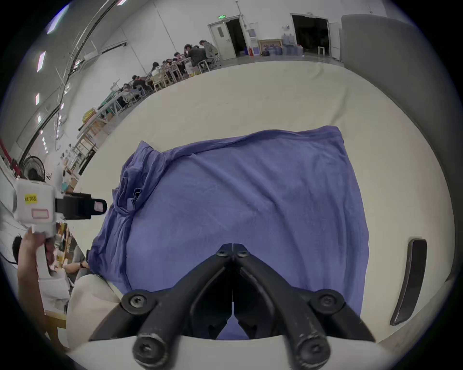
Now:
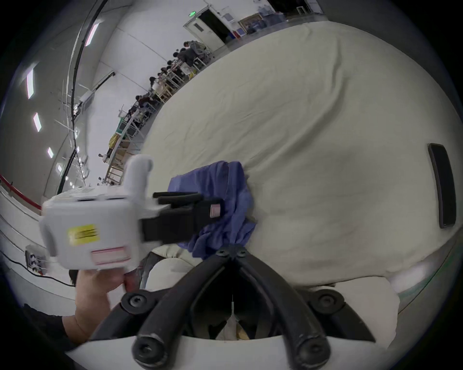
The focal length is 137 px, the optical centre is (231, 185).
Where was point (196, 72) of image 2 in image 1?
[197, 74]
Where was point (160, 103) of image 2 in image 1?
[153, 91]
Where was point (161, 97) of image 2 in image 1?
[156, 85]
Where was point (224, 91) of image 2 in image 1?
[205, 103]
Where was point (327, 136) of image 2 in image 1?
[296, 207]
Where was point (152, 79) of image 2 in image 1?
[155, 64]
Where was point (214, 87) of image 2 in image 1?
[199, 95]
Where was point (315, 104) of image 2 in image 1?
[298, 155]
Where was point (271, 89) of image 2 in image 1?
[253, 118]
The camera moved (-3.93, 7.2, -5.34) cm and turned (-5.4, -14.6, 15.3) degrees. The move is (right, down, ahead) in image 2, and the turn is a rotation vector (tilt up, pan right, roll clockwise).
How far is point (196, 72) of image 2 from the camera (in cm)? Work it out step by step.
Match in image 1: (197, 74)
Lens distortion: too large to triangulate
Depth by eye ~ 353.0 cm
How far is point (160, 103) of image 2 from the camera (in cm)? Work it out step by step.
Match in image 1: (153, 91)
Lens distortion: too large to triangulate
Depth by eye ~ 482.4 cm
